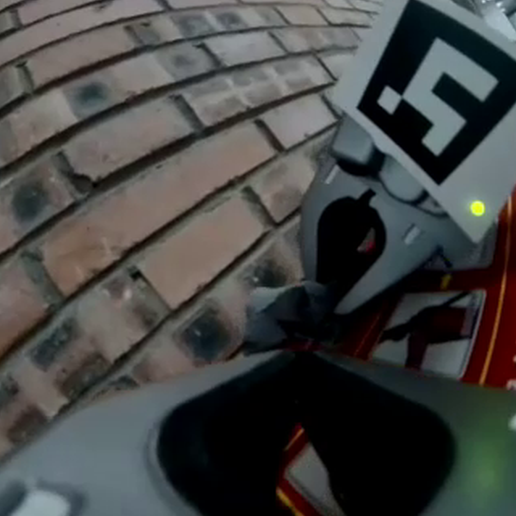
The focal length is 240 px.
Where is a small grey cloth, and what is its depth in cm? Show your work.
Location: (292, 313)
Opposite edges: (246, 321), (332, 308)
Span in the image = √((332 - 246)² + (321 - 308)²) = 87 px
Real span ≈ 6.2 cm
Depth = focal length · real span / span in the image = 240 · 6.2 / 87 = 17.1 cm
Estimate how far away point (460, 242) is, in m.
0.104
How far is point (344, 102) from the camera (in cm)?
10.0
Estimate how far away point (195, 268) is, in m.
0.193
